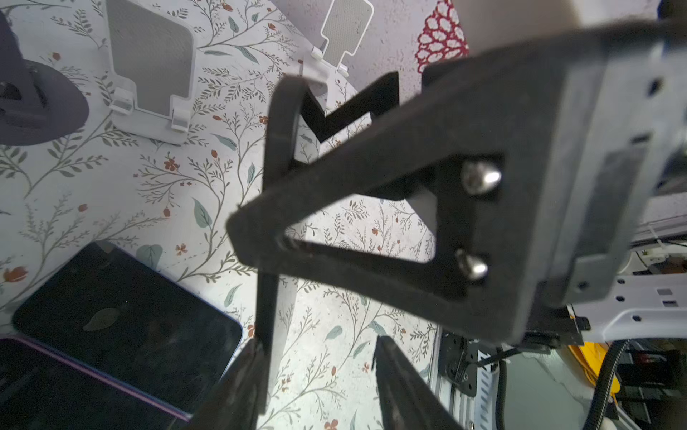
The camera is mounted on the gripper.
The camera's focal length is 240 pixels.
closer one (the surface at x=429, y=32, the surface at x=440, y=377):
the surface at x=440, y=377
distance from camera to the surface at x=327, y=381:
10.2 in
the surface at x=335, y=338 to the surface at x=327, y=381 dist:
1.6 in
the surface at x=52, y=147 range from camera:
8.3 in
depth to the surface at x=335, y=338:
11.0 in
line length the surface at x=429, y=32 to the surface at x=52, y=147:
21.5 in
